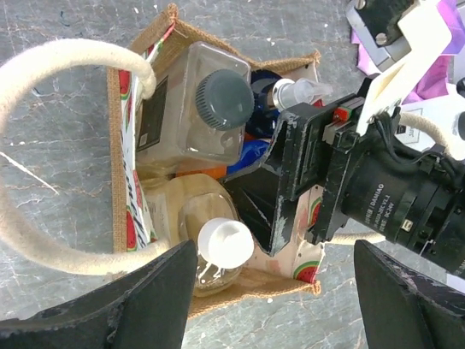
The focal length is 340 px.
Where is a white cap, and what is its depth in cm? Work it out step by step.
Pixel: (225, 239)
Edge pixels: (197, 238), (253, 249)
Size in pixels = √((253 − 197)² + (249 − 238)²) = 57 px
True size ≈ 3.6 cm
Distance = focal length × true size / size in pixels = 340 × 3.6 / 57 = 21.5 cm
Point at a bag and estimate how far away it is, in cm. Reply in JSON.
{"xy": [265, 278], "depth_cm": 31.2}
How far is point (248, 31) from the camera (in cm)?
41.1
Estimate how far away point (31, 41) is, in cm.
28.7
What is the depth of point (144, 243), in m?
0.216
